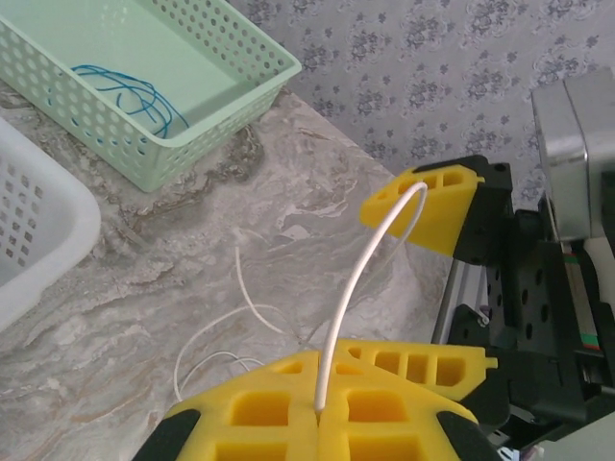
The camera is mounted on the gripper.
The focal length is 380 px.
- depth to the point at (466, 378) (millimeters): 127
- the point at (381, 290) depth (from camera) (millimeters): 445
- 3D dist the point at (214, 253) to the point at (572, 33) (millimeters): 501
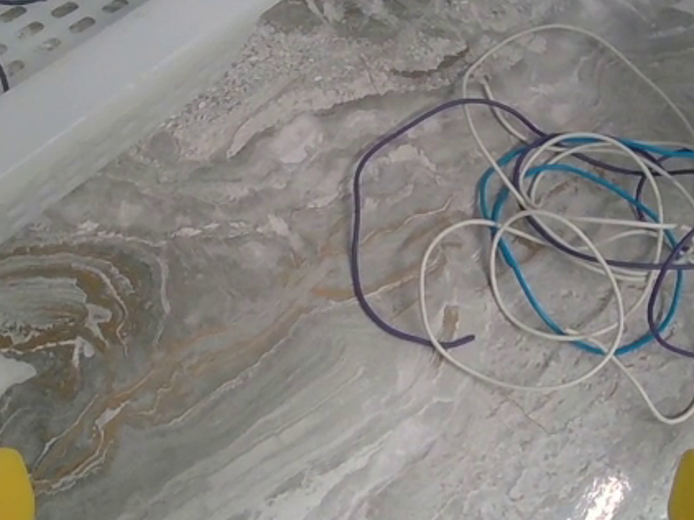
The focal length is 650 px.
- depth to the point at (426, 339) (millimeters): 229
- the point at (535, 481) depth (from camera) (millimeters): 219
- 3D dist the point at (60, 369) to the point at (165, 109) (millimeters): 91
